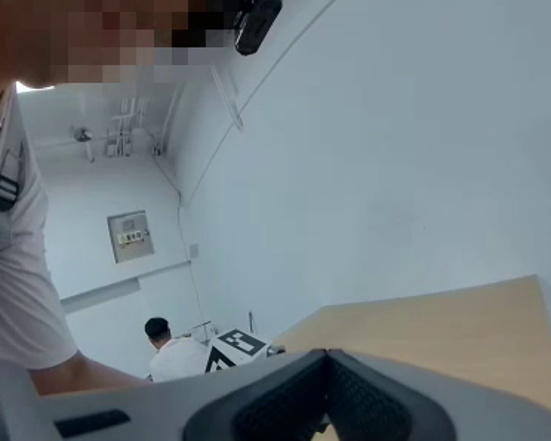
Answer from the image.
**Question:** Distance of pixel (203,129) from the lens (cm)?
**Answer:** Pixel (203,129) sits about 198.5 cm away.

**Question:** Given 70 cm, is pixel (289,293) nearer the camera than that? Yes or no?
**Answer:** No

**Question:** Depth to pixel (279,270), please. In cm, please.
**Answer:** It's 139.3 cm away.

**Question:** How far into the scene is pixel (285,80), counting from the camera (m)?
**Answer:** Close to 1.126 m.

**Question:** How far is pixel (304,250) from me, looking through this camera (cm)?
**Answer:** About 118.4 cm.

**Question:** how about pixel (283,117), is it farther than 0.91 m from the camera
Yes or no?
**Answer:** Yes

